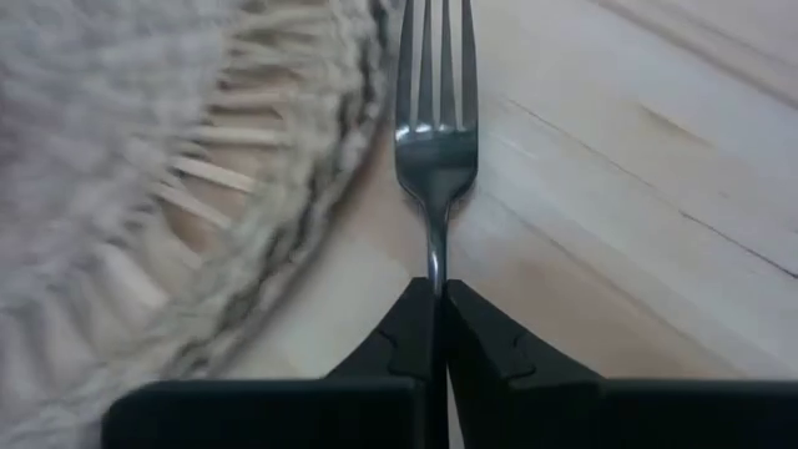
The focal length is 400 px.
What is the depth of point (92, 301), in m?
0.14
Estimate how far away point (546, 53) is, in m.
0.14
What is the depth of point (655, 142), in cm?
12.3
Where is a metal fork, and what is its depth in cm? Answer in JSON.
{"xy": [437, 145], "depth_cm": 12.5}
